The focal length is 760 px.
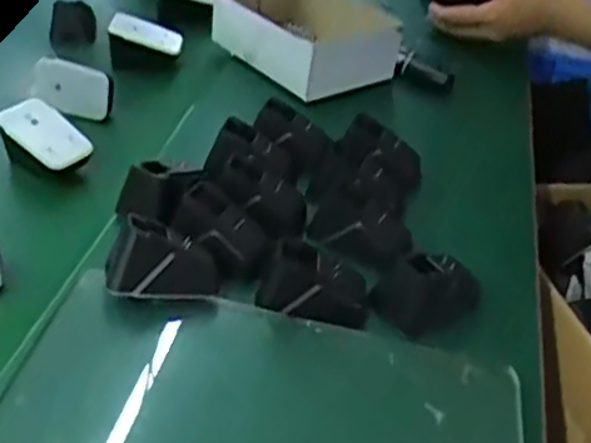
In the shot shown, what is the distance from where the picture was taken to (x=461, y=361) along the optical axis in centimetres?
45.6

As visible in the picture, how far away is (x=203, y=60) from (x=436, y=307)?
0.398 meters

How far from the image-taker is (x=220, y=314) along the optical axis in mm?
470

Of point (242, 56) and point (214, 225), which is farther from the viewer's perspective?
point (242, 56)

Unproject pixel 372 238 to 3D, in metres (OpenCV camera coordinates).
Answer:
(0.052, 0.012, 0.523)

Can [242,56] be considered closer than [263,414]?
No

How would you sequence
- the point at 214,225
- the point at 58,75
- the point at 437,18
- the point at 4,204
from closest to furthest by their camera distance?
1. the point at 214,225
2. the point at 4,204
3. the point at 58,75
4. the point at 437,18

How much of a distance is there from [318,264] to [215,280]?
6.6cm

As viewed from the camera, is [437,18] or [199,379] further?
[437,18]

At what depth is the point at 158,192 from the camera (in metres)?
0.515

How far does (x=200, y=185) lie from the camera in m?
0.513

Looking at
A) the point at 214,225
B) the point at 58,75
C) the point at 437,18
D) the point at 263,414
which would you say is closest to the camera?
the point at 263,414

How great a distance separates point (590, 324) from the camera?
615 mm

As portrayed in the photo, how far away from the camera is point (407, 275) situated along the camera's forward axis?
0.492 m

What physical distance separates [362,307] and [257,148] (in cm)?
16.3

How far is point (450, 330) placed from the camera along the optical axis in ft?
1.604

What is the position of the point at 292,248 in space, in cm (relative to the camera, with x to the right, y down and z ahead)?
(-0.2, 1.7, 47.9)

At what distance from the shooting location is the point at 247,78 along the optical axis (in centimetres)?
74.0

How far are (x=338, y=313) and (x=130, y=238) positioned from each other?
0.446 feet

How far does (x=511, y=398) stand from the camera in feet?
1.469

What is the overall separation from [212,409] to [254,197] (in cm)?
15.1

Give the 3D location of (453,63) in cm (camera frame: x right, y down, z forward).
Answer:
(17.3, -17.4, 84.3)

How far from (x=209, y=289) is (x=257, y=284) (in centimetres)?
3.6
